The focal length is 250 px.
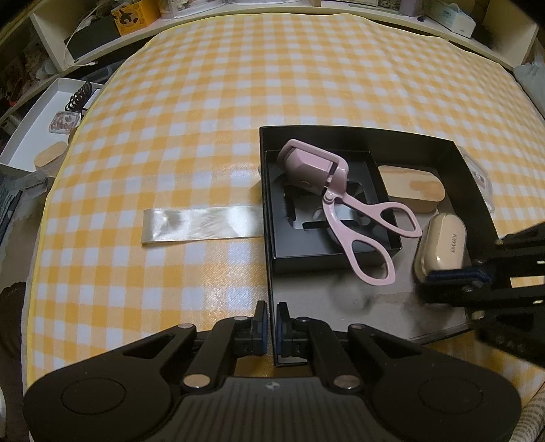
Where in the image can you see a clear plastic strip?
[201, 224]

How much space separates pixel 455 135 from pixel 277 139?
11.40 inches

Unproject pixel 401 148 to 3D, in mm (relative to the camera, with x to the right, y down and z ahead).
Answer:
(128, -103, 222)

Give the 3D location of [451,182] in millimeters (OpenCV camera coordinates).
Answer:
(191, -72, 221)

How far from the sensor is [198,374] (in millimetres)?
63

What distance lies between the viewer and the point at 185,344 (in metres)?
0.083

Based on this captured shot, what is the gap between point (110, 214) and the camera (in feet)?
0.768

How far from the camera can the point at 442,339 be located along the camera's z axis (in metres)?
0.181

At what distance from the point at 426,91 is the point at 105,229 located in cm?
50.9

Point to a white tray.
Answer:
(37, 133)

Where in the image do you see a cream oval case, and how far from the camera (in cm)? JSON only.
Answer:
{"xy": [443, 247], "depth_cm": 18.9}

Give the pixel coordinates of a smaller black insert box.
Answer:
(307, 252)

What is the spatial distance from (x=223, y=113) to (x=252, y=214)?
15.0 cm

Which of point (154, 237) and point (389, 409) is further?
point (154, 237)

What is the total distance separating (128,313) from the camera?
0.669 feet

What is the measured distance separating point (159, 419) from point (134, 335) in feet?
0.625

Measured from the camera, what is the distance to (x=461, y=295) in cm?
15.7

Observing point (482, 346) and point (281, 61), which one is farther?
point (281, 61)

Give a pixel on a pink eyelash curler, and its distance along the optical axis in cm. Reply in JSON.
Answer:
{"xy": [339, 182], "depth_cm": 18.1}

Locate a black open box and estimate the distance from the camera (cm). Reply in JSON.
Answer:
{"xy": [456, 160], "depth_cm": 20.5}

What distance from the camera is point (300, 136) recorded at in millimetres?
210

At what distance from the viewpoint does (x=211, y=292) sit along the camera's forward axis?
0.214 meters

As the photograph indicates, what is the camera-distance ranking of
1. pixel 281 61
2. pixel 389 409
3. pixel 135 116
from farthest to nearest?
pixel 281 61 → pixel 135 116 → pixel 389 409
